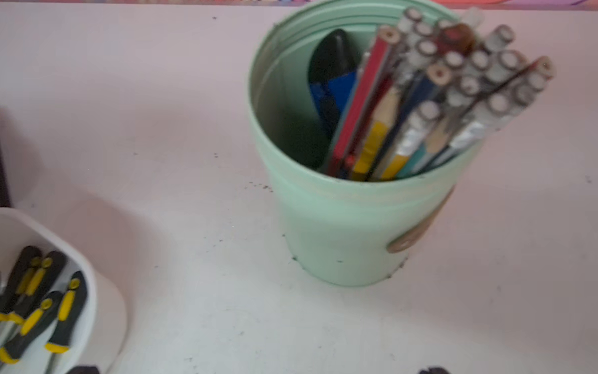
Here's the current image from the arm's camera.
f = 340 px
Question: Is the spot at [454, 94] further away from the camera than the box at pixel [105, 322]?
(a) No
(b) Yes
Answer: a

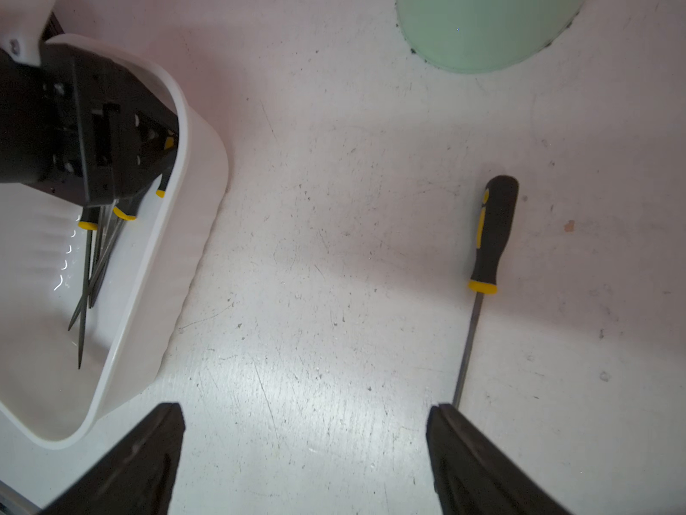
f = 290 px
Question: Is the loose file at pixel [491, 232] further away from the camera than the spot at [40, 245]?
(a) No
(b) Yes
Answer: a

